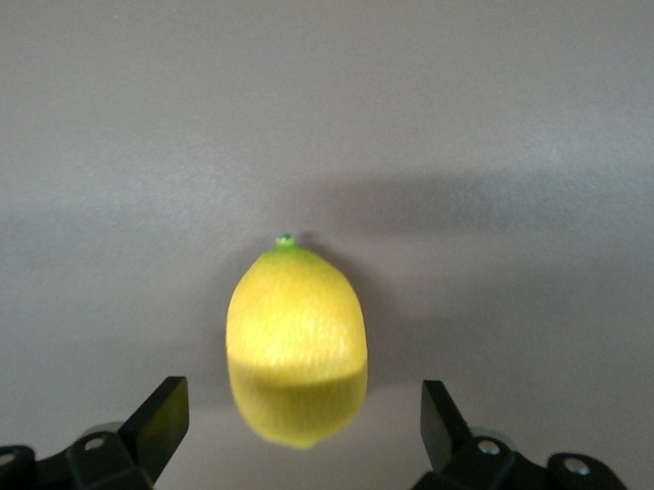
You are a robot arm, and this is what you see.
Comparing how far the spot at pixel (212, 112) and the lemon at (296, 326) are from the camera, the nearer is the lemon at (296, 326).
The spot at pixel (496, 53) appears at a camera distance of 193 millimetres.
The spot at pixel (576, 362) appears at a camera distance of 213 millimetres.
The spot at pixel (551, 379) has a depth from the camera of 214 millimetres.
